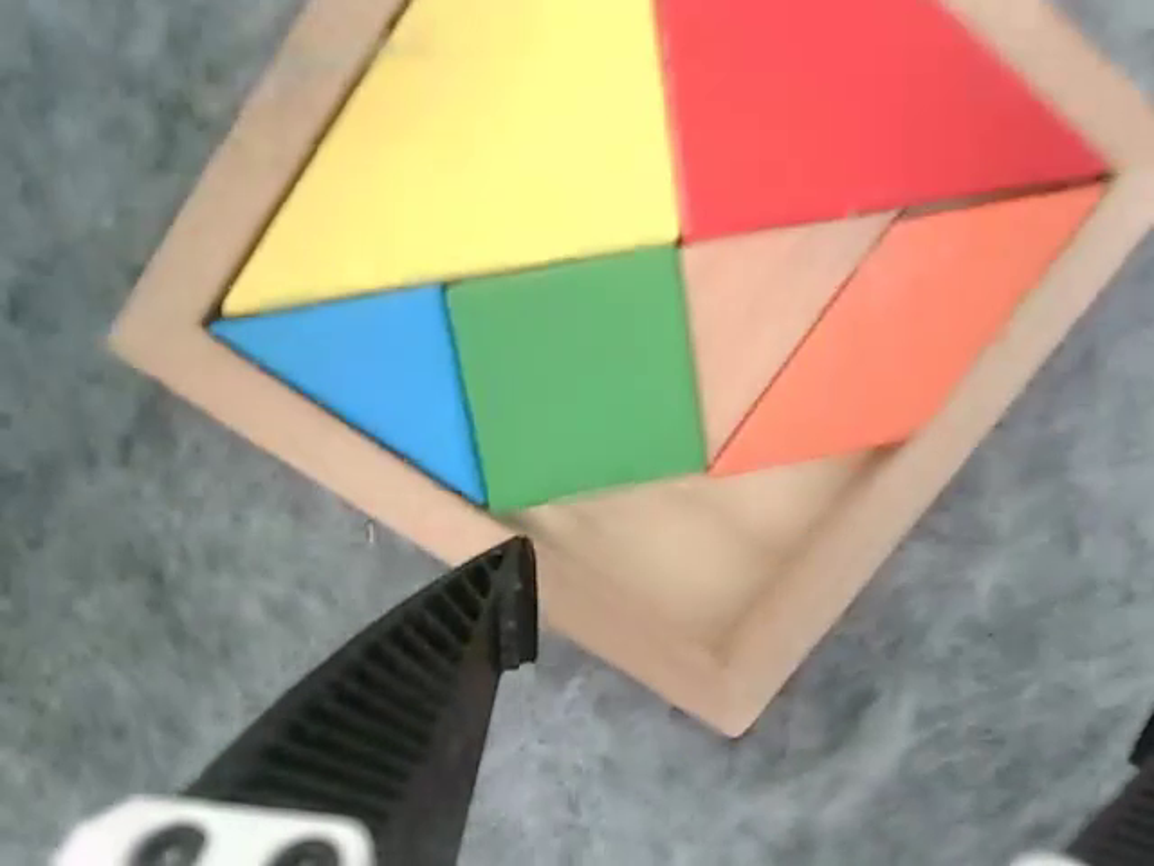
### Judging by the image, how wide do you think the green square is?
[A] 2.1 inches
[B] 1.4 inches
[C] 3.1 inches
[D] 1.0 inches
B

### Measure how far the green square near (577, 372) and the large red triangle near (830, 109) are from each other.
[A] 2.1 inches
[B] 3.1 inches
A

